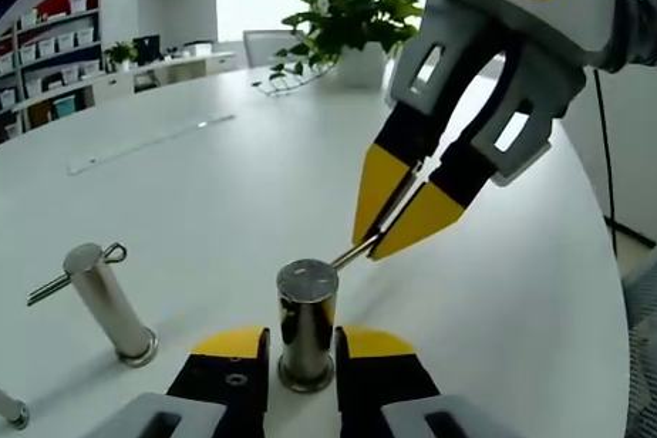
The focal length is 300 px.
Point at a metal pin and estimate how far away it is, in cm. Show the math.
Location: (306, 282)
Edge pixels: (280, 325), (332, 325)
Size in the image = 332 - 280 = 52 px
Real size ~ 1.7 cm
Distance = focal length * real size / size in the image = 300 * 1.7 / 52 = 9.8 cm
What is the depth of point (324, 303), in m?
0.087
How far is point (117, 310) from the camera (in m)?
0.107
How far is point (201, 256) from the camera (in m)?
0.196
